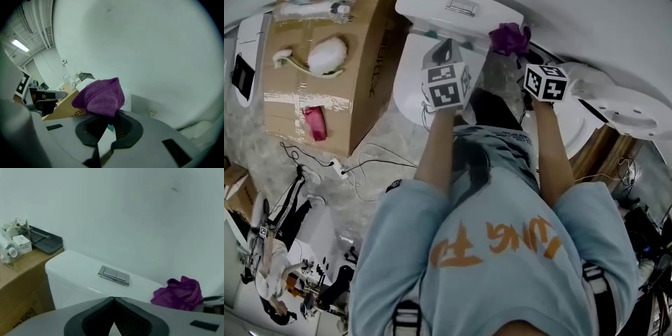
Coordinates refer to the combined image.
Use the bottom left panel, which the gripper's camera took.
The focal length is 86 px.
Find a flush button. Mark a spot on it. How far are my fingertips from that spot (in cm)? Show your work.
Where the fingertips would meet: pixel (118, 294), depth ≈ 11.0 cm
Flush button: pixel (114, 275), depth ≈ 23.1 cm
Ahead = object depth - fingertip depth = 23.1 - 11.0 = 12.1 cm
Right of the fingertips ≈ -0.3 cm
Down from the fingertips ≈ 0.4 cm
Total distance = √(ahead² + right² + down²) = √(12.1² + (-0.3)² + 0.4²) = 12.1 cm
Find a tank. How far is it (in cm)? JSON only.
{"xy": [72, 275], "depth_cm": 20.1}
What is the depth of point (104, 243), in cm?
37.2
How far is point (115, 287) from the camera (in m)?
0.21
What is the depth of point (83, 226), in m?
0.36
